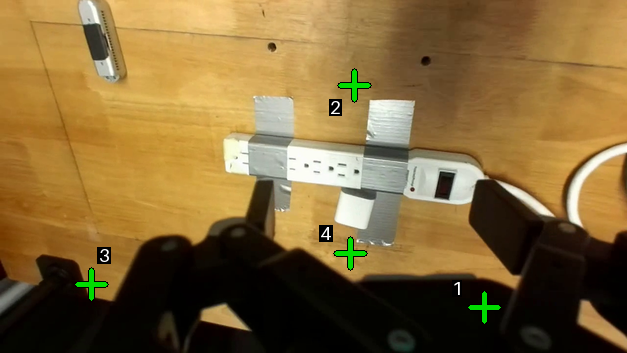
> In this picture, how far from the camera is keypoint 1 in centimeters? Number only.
8
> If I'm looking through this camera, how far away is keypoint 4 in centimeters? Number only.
48
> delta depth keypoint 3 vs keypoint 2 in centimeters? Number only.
26
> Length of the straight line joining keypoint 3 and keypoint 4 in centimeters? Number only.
48
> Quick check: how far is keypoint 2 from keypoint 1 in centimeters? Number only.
33
